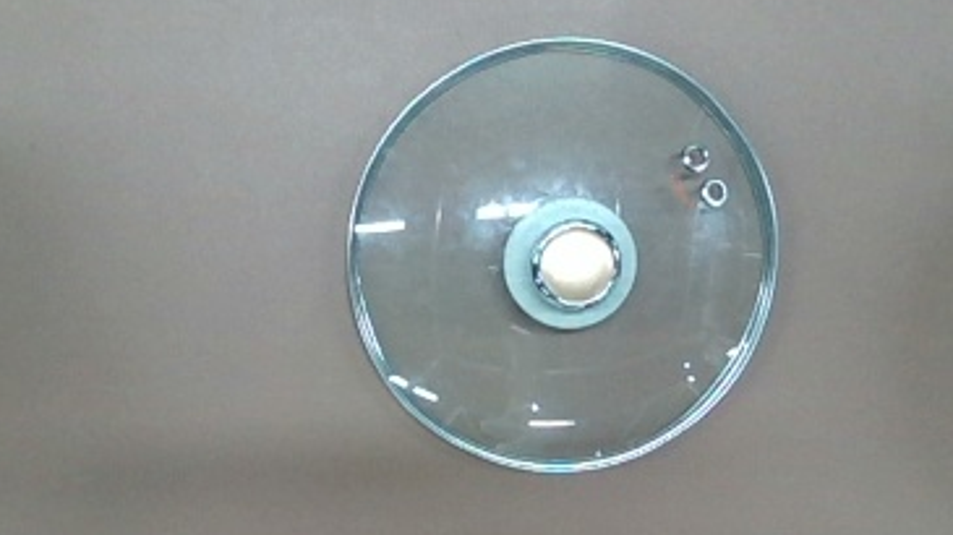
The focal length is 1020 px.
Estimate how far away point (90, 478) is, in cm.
58.7
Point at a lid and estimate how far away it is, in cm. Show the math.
Position in the image: (565, 220)
Endpoints: (562, 40), (562, 471)
Size in pixels = 471 - 40 = 431 px
Physical size ~ 23.9 cm
Distance from the camera = focal length * physical size / size in pixels = 1020 * 23.9 / 431 = 56.6 cm
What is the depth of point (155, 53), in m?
0.55
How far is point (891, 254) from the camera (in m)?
0.57
